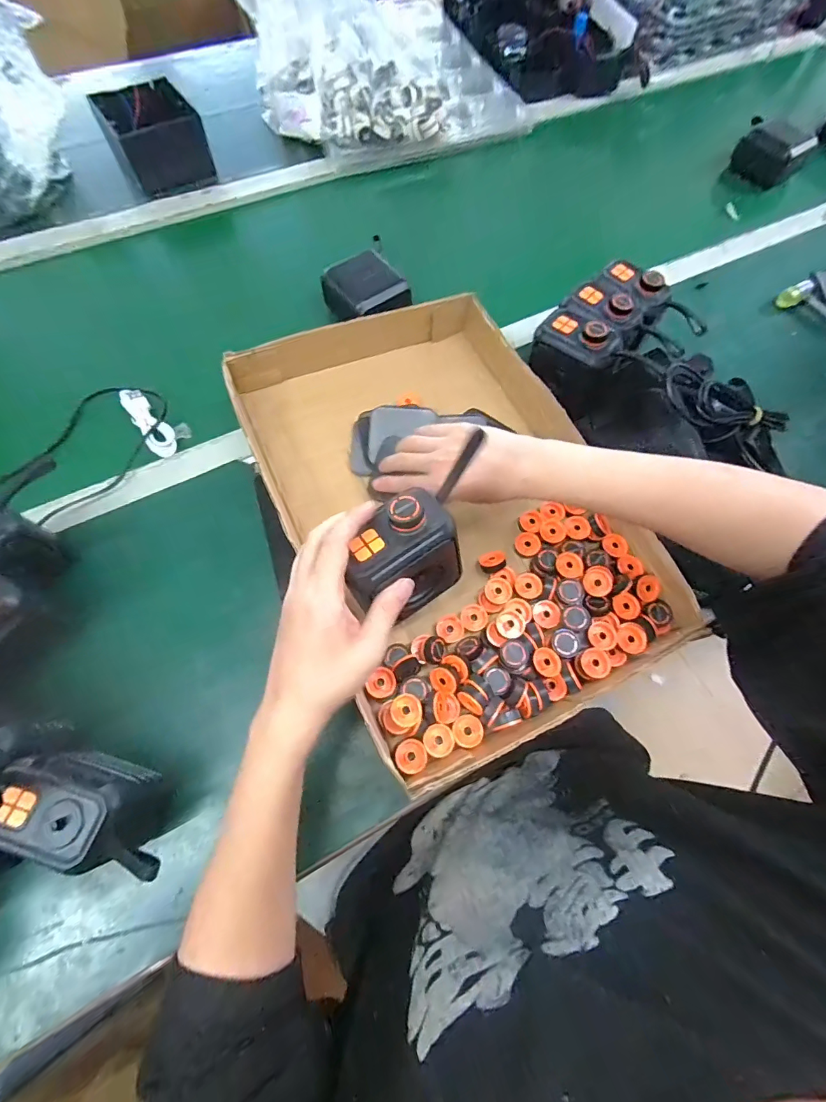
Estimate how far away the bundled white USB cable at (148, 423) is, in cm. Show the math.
Edges: (129, 389), (172, 457)
True span ≈ 9.2 cm
Span in the image = √((172 - 129)² + (457 - 389)²) = 80 px
Focal length ≈ 440 px
Distance from the camera = focal length · true span / span in the image = 440 · 9.2 / 80 = 50.6 cm
